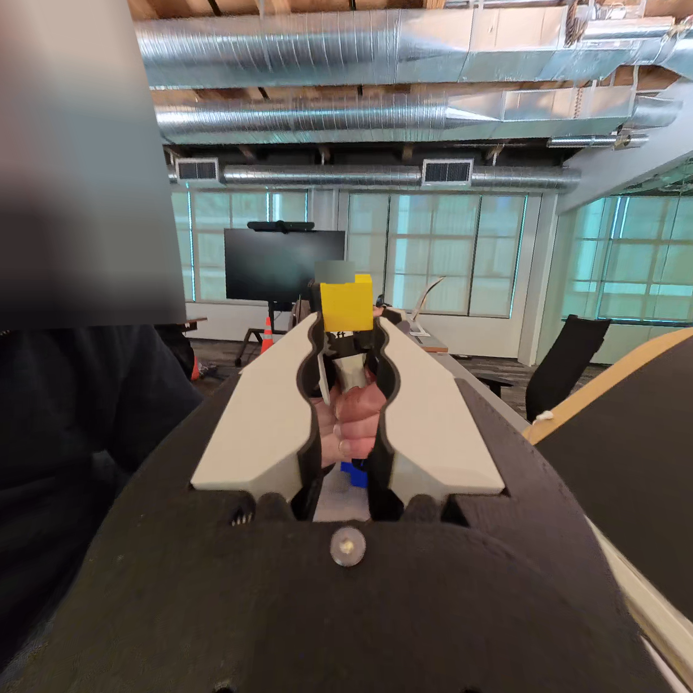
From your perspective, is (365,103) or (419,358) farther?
(365,103)

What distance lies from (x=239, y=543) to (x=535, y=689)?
0.148ft

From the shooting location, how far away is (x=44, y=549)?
29.5 centimetres

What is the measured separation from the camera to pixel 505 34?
2.112m

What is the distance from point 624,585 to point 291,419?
22.9cm

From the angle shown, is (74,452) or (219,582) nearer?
(219,582)

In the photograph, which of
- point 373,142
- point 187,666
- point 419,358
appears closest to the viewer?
point 187,666

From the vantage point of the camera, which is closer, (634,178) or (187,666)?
(187,666)

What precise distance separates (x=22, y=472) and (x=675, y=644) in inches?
18.84

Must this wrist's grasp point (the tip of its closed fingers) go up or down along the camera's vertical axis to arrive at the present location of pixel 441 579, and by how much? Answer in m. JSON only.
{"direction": "down", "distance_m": 0.052}

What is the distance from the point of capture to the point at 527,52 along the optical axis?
2.134 meters

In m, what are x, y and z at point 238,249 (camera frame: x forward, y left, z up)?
(3.989, 1.488, 1.324)

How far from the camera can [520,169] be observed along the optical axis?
4.086 meters

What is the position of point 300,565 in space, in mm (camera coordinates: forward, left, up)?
(47, 8, -36)

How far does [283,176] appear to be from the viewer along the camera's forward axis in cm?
445.1

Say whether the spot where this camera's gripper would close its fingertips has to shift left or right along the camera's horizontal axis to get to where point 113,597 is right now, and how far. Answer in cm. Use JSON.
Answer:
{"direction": "left", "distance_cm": 3.8}

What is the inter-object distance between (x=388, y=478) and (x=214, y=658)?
0.150 feet

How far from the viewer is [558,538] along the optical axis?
0.179ft

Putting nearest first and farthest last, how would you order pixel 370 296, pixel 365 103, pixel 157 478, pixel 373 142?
pixel 157 478 < pixel 370 296 < pixel 365 103 < pixel 373 142

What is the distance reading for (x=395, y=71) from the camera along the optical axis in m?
2.347

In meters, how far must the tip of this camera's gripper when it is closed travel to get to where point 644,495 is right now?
0.249

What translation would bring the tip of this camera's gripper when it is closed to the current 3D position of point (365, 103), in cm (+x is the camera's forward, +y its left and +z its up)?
(271.4, -19.0, 238.5)

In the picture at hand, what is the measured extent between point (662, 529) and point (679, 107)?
446.3cm

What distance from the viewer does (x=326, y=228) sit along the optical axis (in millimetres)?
4988

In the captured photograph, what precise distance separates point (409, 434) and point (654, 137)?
475.3cm

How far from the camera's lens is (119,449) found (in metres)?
0.368

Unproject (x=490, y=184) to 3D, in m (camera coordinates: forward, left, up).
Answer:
(4.171, -2.068, 2.322)
